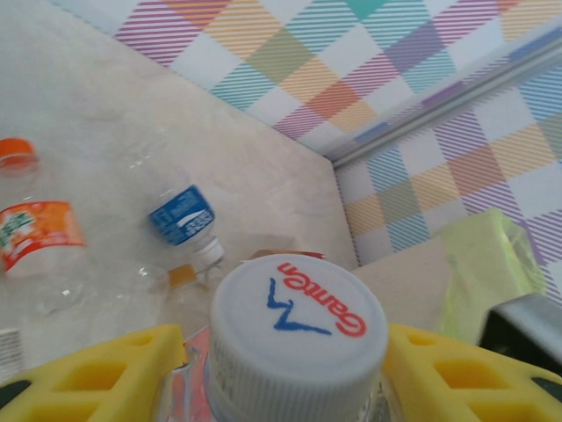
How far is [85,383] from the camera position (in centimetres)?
7.1

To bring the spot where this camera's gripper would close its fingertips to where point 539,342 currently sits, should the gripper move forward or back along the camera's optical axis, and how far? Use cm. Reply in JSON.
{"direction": "forward", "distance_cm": 3.4}

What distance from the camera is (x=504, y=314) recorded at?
5.49 inches

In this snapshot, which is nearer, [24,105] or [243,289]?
[243,289]

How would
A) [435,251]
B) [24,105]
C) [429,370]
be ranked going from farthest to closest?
[435,251] → [24,105] → [429,370]

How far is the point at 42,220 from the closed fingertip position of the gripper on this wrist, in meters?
0.25

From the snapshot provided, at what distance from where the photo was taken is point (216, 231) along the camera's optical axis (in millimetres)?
485

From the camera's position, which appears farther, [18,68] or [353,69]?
[353,69]

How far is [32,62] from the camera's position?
0.36 m

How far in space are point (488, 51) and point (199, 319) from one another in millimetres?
706

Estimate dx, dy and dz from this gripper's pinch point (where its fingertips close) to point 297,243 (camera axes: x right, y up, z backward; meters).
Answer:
(0.038, -0.023, -0.541)

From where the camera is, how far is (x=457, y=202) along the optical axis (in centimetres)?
73.8

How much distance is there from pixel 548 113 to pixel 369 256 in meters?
0.46

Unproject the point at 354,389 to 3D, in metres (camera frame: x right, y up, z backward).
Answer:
(0.014, -0.031, -0.061)

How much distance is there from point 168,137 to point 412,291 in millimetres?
430

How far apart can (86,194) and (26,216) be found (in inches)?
3.94

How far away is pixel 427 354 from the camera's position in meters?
0.07

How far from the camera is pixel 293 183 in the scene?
2.326ft

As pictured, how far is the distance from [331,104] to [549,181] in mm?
439

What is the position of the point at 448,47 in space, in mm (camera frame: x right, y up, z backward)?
(315, 302, -624)

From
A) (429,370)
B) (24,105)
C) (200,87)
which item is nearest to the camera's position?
(429,370)

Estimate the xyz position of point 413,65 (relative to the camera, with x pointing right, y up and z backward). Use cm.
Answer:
(26.1, 27.9, -65.1)

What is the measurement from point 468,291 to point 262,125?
466 mm

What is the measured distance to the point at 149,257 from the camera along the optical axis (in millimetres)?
387

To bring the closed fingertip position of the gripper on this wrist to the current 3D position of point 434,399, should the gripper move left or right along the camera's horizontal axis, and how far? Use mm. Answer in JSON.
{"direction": "right", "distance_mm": 28}

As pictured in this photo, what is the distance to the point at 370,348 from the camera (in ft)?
0.21

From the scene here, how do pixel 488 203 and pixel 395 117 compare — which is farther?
pixel 395 117
